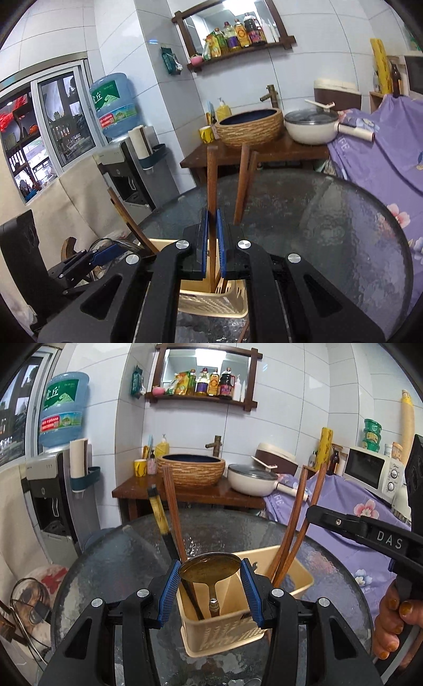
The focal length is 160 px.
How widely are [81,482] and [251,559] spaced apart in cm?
73.7

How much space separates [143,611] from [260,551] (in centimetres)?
15.3

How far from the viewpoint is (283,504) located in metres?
0.79

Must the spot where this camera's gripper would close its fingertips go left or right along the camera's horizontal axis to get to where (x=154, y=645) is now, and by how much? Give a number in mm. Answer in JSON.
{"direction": "left", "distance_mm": 88}

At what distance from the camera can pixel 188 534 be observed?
18.64 inches

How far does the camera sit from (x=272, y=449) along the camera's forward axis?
35.23 inches

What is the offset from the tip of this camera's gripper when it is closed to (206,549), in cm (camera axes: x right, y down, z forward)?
(-1.2, 4.2, 28.8)

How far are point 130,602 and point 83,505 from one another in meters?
0.88

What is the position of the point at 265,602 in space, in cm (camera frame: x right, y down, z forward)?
(2.8, 4.2, 7.2)

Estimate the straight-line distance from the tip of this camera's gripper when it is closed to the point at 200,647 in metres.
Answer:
0.13

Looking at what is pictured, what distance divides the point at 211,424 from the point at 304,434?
75.6 centimetres

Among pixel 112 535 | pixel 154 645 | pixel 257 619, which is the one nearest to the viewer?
pixel 257 619

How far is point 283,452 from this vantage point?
0.91 metres

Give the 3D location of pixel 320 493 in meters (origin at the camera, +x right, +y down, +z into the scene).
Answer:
(0.694, -0.171, 0.847)

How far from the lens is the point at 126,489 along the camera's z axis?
2.431ft

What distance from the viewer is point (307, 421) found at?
961 millimetres

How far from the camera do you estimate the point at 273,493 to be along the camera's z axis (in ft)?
2.70

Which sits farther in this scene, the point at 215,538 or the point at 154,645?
the point at 215,538

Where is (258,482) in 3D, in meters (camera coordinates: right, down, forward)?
(0.232, -0.186, 0.748)

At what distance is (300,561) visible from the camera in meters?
0.41

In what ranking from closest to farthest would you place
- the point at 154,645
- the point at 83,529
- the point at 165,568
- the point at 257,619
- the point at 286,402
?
the point at 257,619 < the point at 154,645 < the point at 165,568 < the point at 83,529 < the point at 286,402

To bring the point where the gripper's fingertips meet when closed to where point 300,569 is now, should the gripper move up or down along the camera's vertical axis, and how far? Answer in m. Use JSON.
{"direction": "down", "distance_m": 0.023}

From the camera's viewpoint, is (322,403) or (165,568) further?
(322,403)

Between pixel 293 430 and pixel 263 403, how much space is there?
0.32m

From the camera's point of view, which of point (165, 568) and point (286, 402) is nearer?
point (165, 568)

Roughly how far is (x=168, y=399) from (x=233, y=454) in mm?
625

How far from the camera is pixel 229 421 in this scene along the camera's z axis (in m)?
0.98
